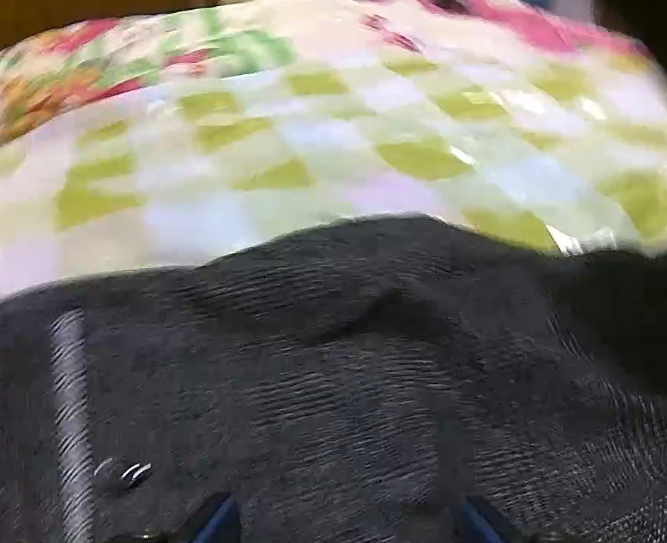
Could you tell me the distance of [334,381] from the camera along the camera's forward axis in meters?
0.155

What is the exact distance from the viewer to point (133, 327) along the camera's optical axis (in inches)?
6.95

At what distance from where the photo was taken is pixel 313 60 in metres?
0.601

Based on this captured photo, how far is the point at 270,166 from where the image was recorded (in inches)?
14.18

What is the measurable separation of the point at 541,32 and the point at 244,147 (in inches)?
26.89

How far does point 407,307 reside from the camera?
0.167m

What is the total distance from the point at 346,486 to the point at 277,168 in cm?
25.7

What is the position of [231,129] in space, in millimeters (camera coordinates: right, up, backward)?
(-80, 113, -427)

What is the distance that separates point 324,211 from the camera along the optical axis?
29.1cm

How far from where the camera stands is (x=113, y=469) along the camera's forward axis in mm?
144

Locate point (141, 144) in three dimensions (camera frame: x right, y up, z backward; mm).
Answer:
(-157, 109, -437)

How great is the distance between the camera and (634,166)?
354mm

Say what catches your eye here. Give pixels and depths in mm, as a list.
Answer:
- pants [341,394]: 152 mm

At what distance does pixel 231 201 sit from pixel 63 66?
0.708 m

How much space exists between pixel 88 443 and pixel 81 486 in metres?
0.014

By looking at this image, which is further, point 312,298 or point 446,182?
point 446,182

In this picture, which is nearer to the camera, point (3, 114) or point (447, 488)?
point (447, 488)

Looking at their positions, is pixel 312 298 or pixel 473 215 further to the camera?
pixel 473 215
